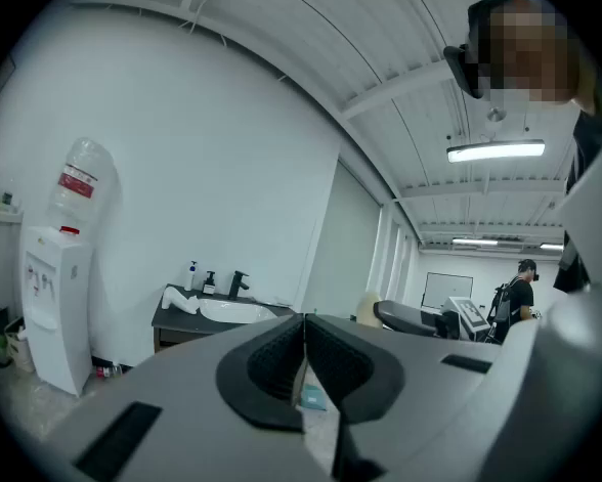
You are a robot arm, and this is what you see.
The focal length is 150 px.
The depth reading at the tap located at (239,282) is 0.916 m.
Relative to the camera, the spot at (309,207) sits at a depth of 1.357 m.
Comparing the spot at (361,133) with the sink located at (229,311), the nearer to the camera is the sink located at (229,311).
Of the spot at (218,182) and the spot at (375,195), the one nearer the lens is the spot at (218,182).
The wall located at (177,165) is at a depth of 0.728 m.
